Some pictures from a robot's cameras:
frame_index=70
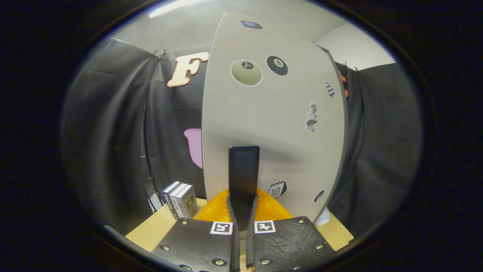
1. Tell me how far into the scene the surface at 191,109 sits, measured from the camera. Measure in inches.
Approx. 23.7 in.
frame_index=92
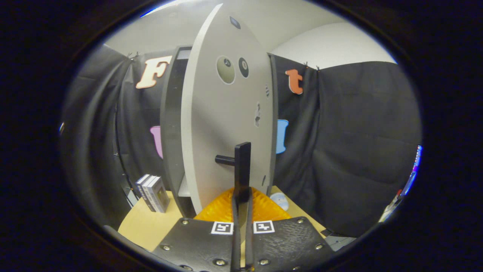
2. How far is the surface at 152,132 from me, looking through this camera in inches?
Approx. 24.2 in.
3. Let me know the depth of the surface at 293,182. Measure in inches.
Approx. 42.3 in.
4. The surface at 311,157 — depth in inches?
Approx. 41.4 in.
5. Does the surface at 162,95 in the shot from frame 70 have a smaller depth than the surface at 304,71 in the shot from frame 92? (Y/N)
Y.
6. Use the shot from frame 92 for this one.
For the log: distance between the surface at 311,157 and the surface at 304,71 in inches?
Approx. 37.6 in.
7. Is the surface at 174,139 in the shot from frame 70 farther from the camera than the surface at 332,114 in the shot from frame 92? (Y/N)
N.
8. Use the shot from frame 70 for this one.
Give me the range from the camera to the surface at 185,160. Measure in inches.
Approx. 25.7 in.
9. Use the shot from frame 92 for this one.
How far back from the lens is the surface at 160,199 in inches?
Approx. 20.8 in.
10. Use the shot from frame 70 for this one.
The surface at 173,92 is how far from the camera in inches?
Approx. 23.2 in.
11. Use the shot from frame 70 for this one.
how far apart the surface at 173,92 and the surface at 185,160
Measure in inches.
Approx. 18.3 in.
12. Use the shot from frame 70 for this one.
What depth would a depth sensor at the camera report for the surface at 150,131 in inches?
Approx. 24.2 in.
